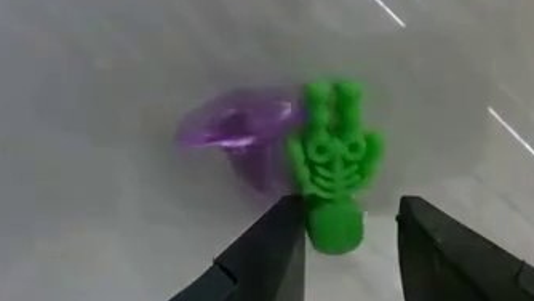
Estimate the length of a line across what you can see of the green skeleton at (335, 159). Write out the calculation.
True span ~ 3.4 cm
Edge pixels: (335, 84), (335, 253)
Span in the image = 253 - 84 = 169 px
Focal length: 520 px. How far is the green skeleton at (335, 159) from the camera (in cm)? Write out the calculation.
Depth = focal length * true span / span in the image = 520 * 3.4 / 169 = 10.5 cm
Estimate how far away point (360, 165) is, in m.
0.100
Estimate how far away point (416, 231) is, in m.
0.092
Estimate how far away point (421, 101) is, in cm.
10.7
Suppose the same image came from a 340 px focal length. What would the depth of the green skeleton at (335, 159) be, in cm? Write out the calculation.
Depth = focal length * true span / span in the image = 340 * 3.4 / 169 = 6.8 cm
